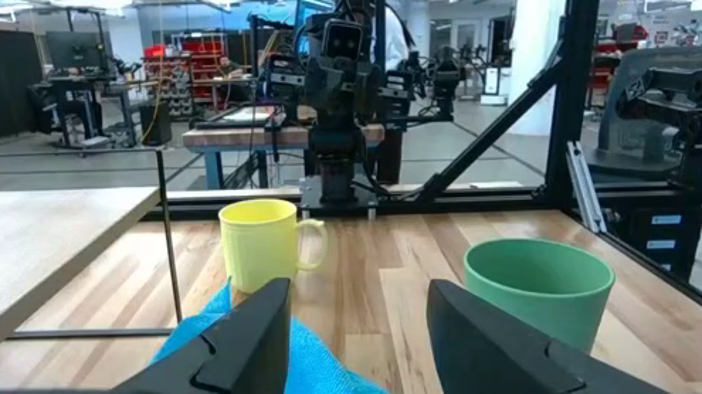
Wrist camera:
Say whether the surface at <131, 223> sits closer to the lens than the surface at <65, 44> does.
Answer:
yes
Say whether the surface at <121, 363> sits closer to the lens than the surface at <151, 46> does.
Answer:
yes
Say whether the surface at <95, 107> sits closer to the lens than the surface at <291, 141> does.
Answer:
no
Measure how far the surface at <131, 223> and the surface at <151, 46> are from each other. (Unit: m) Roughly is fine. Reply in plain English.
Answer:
Looks like 5.3 metres.
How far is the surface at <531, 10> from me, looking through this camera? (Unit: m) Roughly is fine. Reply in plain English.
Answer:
The camera is 4.3 metres from the surface at <531, 10>.
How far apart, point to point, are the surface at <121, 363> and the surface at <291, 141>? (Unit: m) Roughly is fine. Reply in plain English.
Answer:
I'd say 1.4 metres.
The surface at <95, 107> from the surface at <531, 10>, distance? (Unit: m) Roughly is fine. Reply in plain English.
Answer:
Straight line: 4.4 metres.
